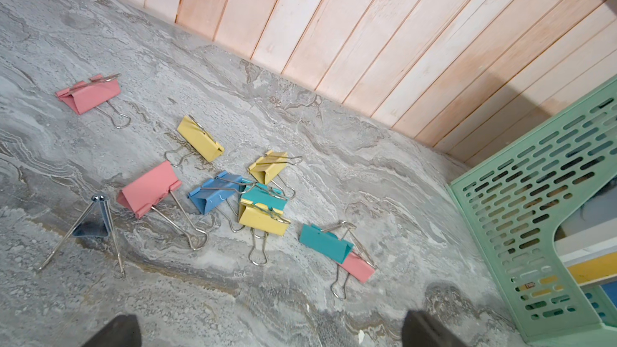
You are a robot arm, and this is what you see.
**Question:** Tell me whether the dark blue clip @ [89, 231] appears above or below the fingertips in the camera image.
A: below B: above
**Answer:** B

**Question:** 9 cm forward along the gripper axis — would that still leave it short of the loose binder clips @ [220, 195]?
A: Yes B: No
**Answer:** A

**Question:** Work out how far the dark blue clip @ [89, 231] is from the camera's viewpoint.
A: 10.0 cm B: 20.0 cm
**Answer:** B

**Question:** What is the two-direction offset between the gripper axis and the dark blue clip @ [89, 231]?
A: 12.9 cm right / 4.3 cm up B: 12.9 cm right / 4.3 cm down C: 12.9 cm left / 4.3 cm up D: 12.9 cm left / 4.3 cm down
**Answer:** D

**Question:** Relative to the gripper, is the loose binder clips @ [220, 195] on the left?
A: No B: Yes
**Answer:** B

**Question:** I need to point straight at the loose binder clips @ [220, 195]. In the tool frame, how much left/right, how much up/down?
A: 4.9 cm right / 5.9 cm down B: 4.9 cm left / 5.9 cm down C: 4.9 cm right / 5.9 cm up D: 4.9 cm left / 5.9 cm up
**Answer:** B

